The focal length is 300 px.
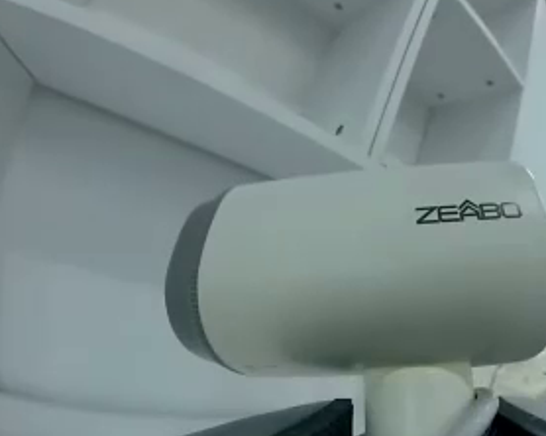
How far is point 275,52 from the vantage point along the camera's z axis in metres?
0.52

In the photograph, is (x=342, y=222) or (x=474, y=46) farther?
(x=474, y=46)

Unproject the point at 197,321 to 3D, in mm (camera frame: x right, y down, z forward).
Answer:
(-24, 30, 93)

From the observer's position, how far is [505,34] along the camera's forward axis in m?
0.49

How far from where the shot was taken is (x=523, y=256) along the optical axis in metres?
0.05

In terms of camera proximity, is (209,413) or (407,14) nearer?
(407,14)

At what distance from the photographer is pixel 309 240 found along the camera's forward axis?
0.08 metres

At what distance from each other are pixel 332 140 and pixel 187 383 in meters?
0.44

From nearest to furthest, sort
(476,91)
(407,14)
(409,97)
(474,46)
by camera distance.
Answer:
(407,14)
(474,46)
(476,91)
(409,97)

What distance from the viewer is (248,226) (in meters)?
0.09

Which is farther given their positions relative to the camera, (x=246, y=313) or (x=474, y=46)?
(x=474, y=46)

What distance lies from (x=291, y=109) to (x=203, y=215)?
47.6cm

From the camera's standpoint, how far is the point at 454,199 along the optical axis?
0.07m

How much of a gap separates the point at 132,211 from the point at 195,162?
0.12 m

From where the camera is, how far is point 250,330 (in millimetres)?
86

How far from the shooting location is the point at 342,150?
0.941 ft

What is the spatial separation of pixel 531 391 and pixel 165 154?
1293 millimetres

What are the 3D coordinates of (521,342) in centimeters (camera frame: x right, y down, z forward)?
(6.3, 3.3, 5.4)

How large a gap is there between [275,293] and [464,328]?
5.1 cm

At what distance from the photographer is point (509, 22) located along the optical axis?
1.608 feet

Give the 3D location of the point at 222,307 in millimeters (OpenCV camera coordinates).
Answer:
(-15, 25, 88)

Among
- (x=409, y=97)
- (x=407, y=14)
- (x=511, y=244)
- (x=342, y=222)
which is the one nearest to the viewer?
(x=511, y=244)

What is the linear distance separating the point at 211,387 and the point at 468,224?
535mm
